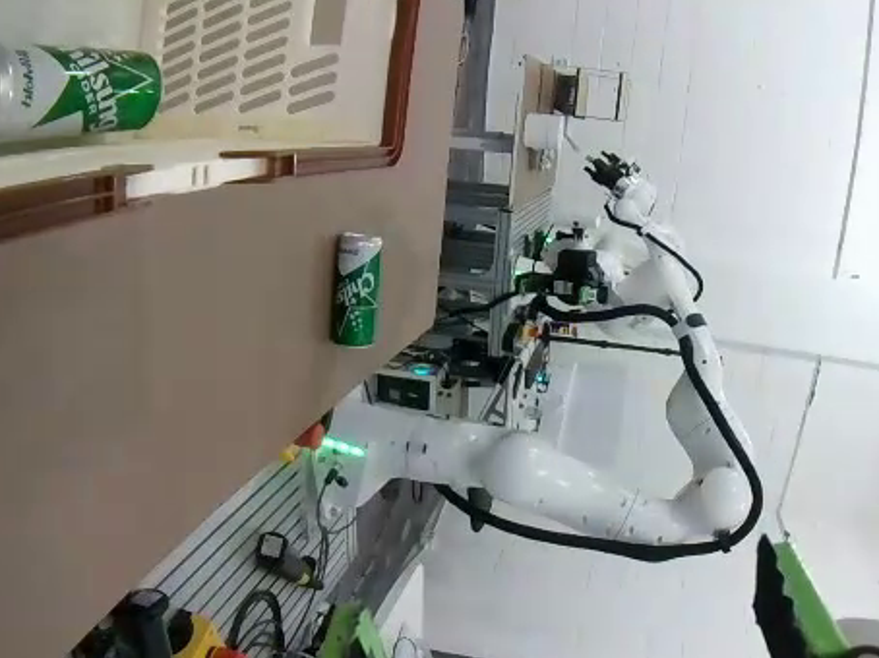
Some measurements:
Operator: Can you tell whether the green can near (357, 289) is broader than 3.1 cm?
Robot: Yes
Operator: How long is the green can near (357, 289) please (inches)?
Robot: ~5.2 in
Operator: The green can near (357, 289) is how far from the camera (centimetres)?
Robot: ~80.1 cm
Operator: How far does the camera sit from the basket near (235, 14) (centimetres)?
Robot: ~37.3 cm
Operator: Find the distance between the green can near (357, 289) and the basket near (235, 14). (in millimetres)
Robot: ~444 mm
